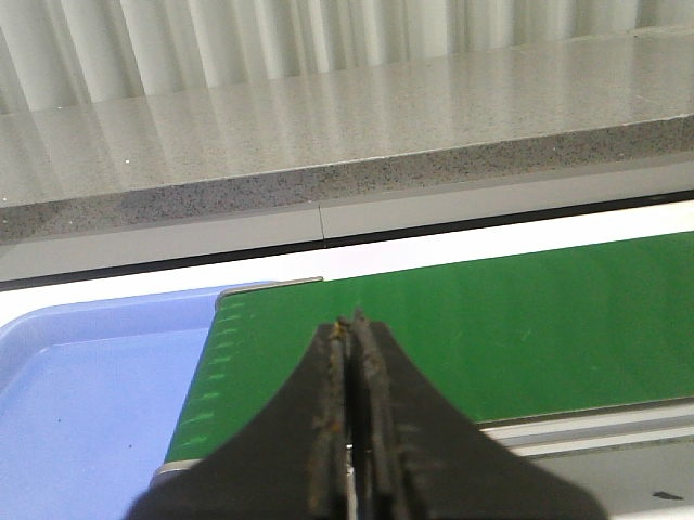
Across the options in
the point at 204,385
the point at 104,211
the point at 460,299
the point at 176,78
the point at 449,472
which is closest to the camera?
the point at 449,472

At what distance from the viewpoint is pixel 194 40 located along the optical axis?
0.96 m

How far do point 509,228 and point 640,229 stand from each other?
0.12m

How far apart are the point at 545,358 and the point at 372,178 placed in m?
0.31

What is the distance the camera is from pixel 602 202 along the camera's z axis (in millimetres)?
581

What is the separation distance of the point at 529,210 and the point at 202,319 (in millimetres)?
360

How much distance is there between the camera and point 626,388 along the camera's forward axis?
0.25 m

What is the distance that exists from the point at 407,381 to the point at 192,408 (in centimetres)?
22.3

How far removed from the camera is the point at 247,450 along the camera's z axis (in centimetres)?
7.0

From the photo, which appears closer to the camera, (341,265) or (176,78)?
(341,265)

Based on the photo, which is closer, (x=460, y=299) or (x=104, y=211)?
(x=460, y=299)

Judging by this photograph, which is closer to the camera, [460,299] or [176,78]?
[460,299]

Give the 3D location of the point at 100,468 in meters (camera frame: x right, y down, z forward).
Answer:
(-0.157, 0.147, 0.339)

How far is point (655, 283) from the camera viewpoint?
12.83 inches

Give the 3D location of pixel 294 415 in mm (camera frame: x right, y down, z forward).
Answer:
(-8, 27, 80)

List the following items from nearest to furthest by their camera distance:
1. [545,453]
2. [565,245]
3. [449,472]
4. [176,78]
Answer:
[449,472]
[545,453]
[565,245]
[176,78]

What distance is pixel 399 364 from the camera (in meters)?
0.10

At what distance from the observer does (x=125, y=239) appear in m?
0.57

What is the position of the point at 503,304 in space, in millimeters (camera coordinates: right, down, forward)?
(95, 42, 327)

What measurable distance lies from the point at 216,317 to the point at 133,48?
778 millimetres

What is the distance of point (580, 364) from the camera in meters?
0.27

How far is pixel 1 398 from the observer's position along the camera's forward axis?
41.3 cm

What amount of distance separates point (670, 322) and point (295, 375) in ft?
0.89
